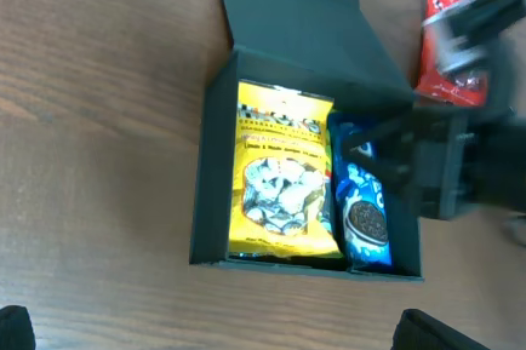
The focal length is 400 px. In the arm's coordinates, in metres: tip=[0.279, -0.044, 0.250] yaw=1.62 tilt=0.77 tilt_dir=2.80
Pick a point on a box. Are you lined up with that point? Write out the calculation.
Box: pixel (308, 49)
Spot straight below the gripper: (100, 298)
Gap right in the picture: about 0.169 m
Gap up in the picture: about 0.233 m
Picture right, in the arm's axes = (cos(yaw), sin(yaw)) = (cos(1.62), sin(1.62)) = (-0.049, 0.999)
Picture up, in the arm's axes = (-sin(yaw), cos(yaw)) = (-0.999, -0.049)
Move = gap right * picture right + gap up * picture up = 0.169 * (-0.049, 0.999) + 0.233 * (-0.999, -0.049) = (-0.241, 0.157) m
New position = tip + move = (0.279, -0.044) + (-0.241, 0.157) = (0.038, 0.113) m
Length of the move = sqrt((-0.241)^2 + 0.157^2) = 0.288 m
Lined up (within 0.02 m)? 0.288 >= 0.02, so no
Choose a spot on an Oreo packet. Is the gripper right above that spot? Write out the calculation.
Oreo packet: pixel (359, 188)
Spot straight below the gripper: (100, 298)
Gap right in the picture: about 0.239 m
Gap up in the picture: about 0.107 m
Picture right, in the arm's axes = (cos(yaw), sin(yaw)) = (cos(1.62), sin(1.62)) = (-0.049, 0.999)
Picture up, in the arm's axes = (-sin(yaw), cos(yaw)) = (-0.999, -0.049)
Move = gap right * picture right + gap up * picture up = 0.239 * (-0.049, 0.999) + 0.107 * (-0.999, -0.049) = (-0.119, 0.234) m
New position = tip + move = (0.279, -0.044) + (-0.119, 0.234) = (0.160, 0.190) m
Length of the move = sqrt((-0.119)^2 + 0.234^2) = 0.263 m
Lined up (within 0.02 m)? 0.263 >= 0.02, so no
